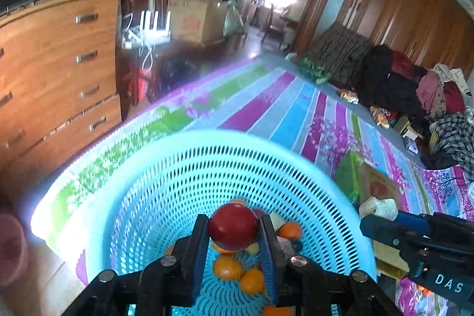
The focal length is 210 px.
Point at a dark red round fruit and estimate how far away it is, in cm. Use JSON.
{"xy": [234, 223], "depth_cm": 11.2}
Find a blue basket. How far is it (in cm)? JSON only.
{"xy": [150, 203], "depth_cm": 25.5}
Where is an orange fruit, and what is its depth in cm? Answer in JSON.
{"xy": [252, 281], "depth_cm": 24.2}
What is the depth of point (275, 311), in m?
0.216
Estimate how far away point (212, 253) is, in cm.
28.1
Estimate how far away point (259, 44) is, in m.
3.509
